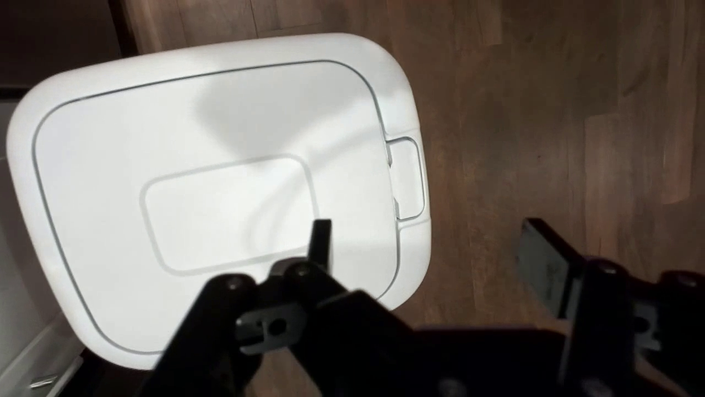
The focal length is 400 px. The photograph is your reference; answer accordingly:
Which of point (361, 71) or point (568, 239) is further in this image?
point (568, 239)

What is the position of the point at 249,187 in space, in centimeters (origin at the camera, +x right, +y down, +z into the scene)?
(-10.1, -1.3, 39.1)

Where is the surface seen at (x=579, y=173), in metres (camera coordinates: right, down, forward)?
(0.620, -0.074, 1.116)

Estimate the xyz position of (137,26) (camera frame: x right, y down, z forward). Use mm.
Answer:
(-458, -367, 855)

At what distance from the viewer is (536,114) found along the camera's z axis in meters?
1.05

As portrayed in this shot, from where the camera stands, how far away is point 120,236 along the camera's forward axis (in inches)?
15.13

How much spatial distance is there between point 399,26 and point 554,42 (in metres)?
0.41

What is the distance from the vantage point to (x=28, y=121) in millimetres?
354

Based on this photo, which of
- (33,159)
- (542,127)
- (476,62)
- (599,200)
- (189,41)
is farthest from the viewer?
(599,200)

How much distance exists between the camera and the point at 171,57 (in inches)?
14.46

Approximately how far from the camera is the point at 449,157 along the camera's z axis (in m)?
1.04

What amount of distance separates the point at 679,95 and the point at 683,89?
18 mm

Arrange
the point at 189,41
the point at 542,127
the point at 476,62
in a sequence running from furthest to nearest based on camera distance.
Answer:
the point at 542,127, the point at 476,62, the point at 189,41

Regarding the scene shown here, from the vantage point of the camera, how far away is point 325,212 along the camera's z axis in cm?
40.8

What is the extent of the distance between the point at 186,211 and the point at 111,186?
0.227 ft

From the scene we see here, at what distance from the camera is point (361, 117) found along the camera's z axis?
39.6 cm

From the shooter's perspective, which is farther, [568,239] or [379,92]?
[568,239]

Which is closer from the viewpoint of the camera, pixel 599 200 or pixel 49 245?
pixel 49 245

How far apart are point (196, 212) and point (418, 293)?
840 mm

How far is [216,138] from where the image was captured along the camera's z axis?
0.38 m

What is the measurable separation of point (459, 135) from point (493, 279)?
42.8 cm

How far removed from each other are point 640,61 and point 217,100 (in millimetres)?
1158

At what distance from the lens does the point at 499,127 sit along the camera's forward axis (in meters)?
1.04
